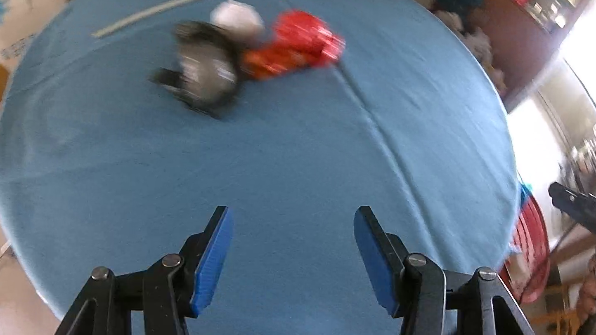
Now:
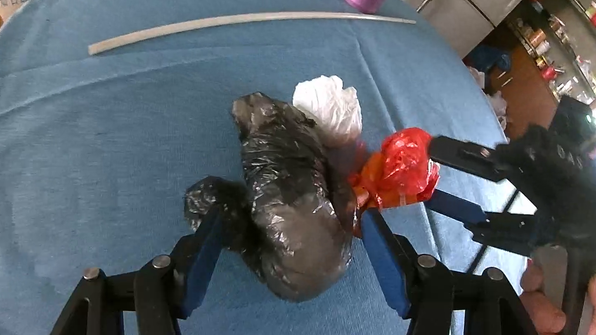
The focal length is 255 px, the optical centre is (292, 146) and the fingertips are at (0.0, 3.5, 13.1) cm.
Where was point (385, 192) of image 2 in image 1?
[277, 53]
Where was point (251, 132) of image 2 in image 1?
[183, 39]
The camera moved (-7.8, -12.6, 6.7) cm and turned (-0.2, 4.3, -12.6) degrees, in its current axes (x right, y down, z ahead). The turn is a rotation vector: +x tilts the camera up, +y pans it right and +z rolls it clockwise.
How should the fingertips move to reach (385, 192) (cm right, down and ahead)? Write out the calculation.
Match in image 1: (277, 53)
Lens distortion: small
Corrected for the turn = (277, 53) rotated by (0.2, -4.3, 12.6) degrees = (279, 48)
Disparity in y = 48 - 192 = -144 px
Pixels from centre = 48 - 146 = -98 px
Depth = (focal length * move down - pixels from centre * move ahead) / disparity = (255 * (-12.6) - (-98) * 6.7) / (-144) = (-3213 - (-656.6)) / (-144) = -2556.4 / (-144) = 17.8 cm
Right of the camera: about 6.9 cm
Down from the camera: about 3.4 cm
Offset = (right, down, depth) - fingertips = (6.9, 3.4, 17.8) - (0.0, 3.5, 13.1) = (6.9, -0.1, 4.7) cm
Between the fingers? no
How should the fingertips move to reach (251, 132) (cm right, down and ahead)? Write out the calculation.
Match in image 1: (183, 39)
Lens distortion: too large to triangulate
Estimated depth: about 14.0 cm
Right of the camera = (x - centre x) * depth / focal length = (251 - 292) * 14.0 / 255 = -2.3 cm
Down from the camera = (y - centre y) * depth / focal length = (132 - 146) * 14.0 / 255 = -0.8 cm
Offset = (right, down, depth) - fingertips = (-2.3, -0.8, 14.0) - (0.0, 3.5, 13.1) = (-2.3, -4.3, 0.9) cm
Between the fingers? no
